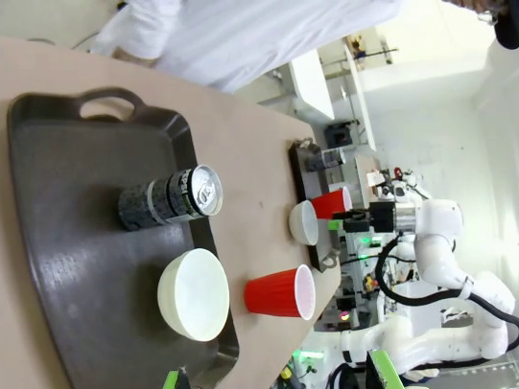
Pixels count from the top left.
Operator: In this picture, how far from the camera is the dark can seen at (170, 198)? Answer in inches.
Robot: 13.1 inches
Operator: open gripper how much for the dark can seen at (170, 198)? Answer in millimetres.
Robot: 48 millimetres
